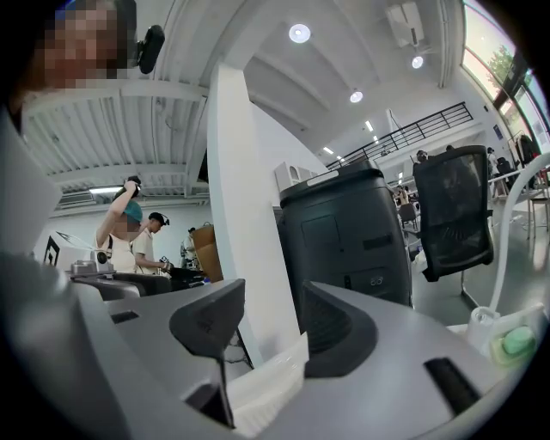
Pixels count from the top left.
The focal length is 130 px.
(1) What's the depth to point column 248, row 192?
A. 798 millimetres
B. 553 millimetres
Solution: B
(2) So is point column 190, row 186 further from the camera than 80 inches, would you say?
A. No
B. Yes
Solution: B
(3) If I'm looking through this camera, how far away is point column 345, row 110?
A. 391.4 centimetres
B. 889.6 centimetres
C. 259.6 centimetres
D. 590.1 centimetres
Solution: A
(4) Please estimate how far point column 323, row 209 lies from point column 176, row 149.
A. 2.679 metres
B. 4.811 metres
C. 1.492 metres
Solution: A
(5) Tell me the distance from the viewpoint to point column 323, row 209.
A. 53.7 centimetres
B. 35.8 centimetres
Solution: A
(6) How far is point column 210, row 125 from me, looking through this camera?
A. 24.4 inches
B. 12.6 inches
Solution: A
